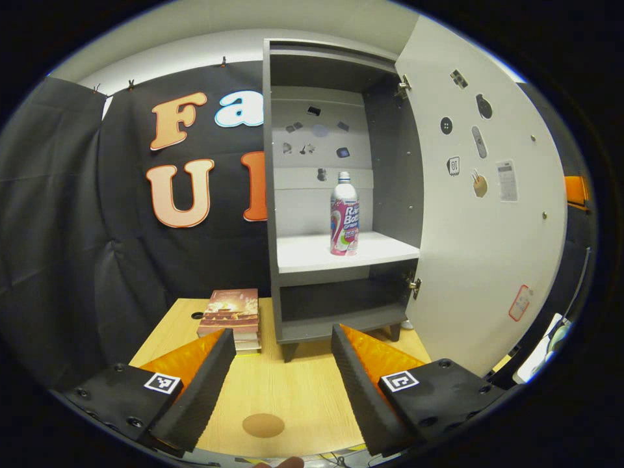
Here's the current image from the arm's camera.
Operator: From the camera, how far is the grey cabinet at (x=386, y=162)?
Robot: approximately 0.616 m
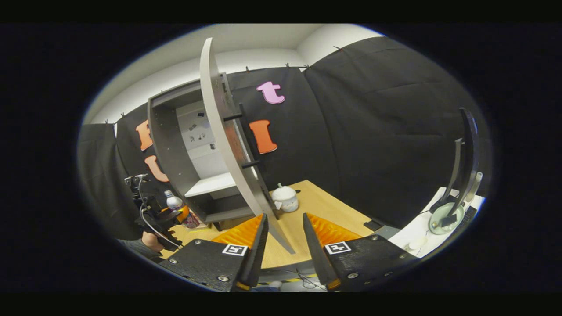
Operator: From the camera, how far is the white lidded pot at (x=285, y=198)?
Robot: approximately 0.842 m
